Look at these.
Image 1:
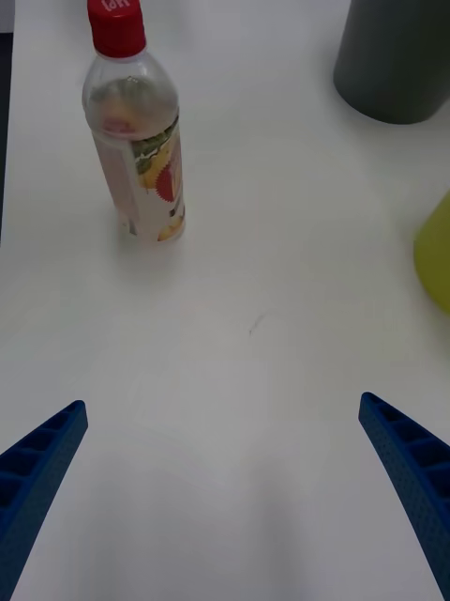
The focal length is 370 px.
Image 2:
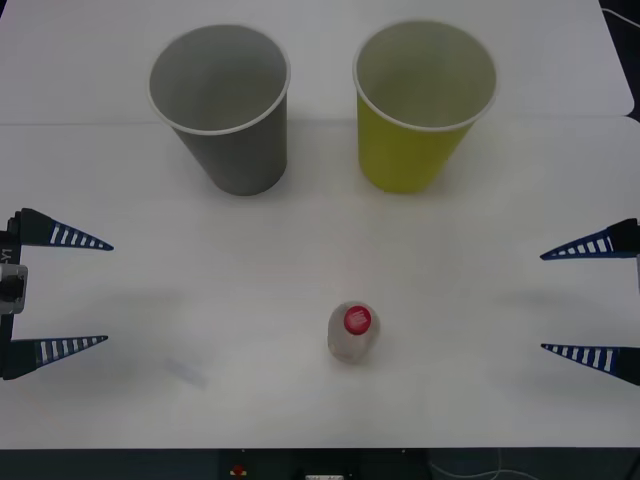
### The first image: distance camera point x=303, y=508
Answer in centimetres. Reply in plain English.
Relative to the camera, point x=303, y=508 sits at a depth of 29.0 cm.

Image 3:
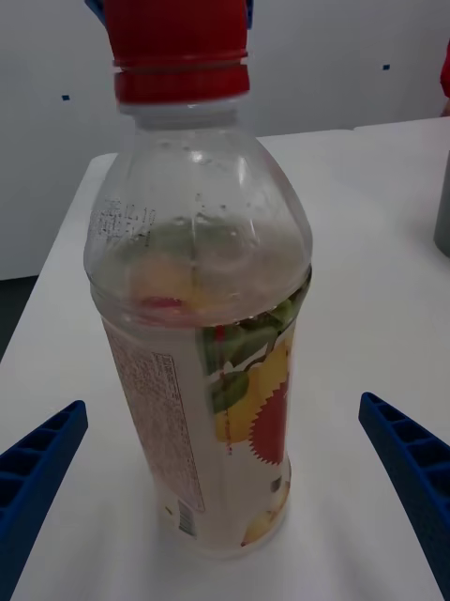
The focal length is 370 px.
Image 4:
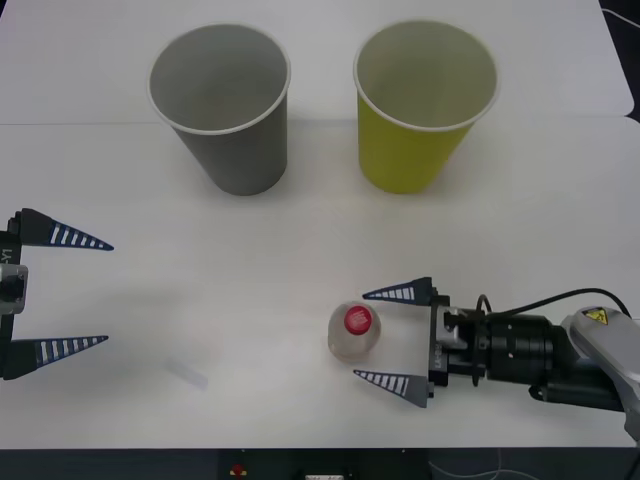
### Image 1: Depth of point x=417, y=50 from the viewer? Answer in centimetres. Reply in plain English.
Looking through the camera, point x=417, y=50 is about 38.8 cm away.

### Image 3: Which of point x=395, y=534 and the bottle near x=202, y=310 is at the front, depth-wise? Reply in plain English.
Measured from the camera, the closer of point x=395, y=534 and the bottle near x=202, y=310 is the bottle near x=202, y=310.

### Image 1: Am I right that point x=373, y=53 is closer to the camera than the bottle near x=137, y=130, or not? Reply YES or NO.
NO.

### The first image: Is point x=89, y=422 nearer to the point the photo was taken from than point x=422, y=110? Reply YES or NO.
YES.

